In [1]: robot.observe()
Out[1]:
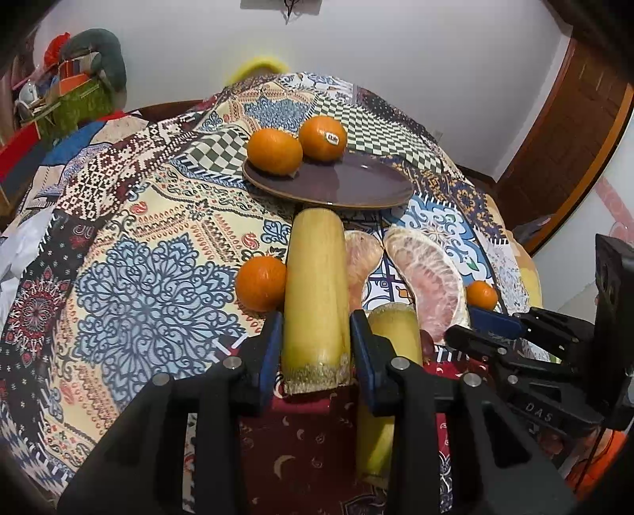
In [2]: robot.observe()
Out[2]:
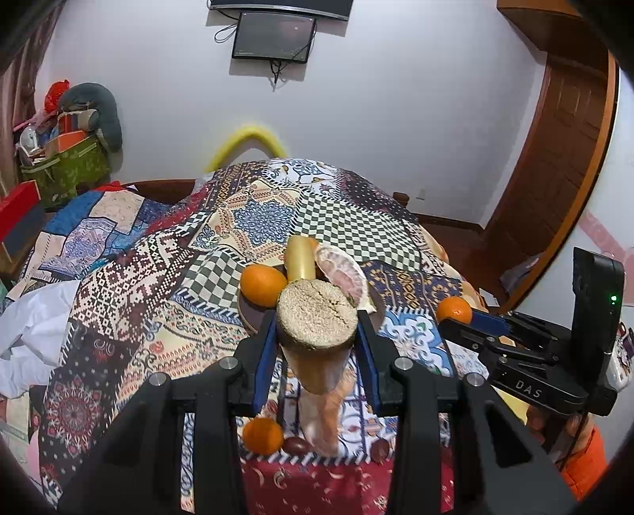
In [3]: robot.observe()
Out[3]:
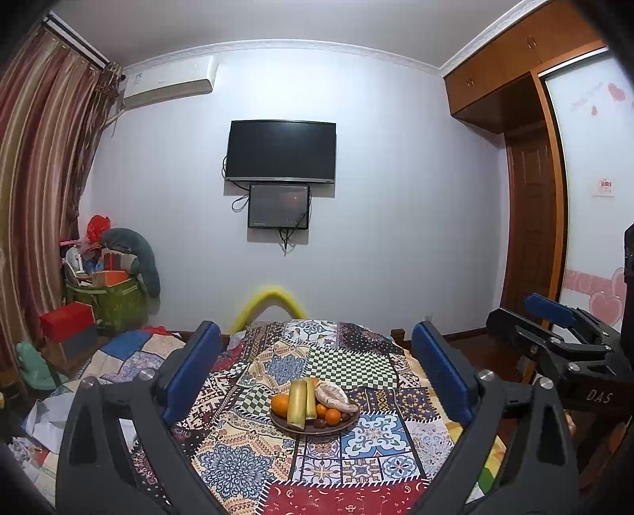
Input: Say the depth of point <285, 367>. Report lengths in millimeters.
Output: ~656 mm
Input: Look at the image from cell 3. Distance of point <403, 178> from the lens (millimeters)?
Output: ~1674 mm
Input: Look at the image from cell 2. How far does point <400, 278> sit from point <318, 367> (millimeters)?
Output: ~329 mm
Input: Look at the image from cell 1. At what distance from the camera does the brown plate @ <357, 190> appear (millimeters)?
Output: ~260 mm
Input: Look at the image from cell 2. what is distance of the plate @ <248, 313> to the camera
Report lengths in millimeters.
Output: ~281 mm
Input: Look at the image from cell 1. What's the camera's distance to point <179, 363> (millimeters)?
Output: ~114 mm
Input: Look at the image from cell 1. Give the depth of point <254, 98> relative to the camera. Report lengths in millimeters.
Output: ~381 mm
